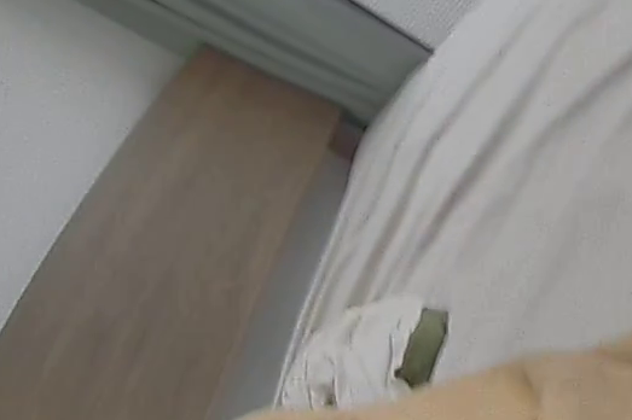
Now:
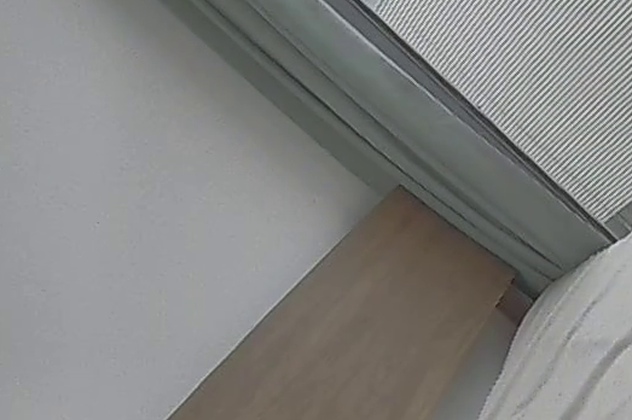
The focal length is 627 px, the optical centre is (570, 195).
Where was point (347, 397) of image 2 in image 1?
[184, 265]
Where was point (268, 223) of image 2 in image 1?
[69, 108]
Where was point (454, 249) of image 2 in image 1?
[273, 95]
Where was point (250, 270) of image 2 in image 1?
[60, 161]
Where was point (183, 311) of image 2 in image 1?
out of view
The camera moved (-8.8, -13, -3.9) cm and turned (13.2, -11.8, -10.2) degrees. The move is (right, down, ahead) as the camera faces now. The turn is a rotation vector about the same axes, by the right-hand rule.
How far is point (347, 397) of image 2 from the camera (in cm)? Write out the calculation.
Same point in image 1: (184, 265)
Lens distortion: too large to triangulate
Depth by eye: about 119.8 cm
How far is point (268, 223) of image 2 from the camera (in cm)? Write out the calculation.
Same point in image 1: (69, 108)
Lens distortion: too large to triangulate
Depth by eye: about 137.5 cm
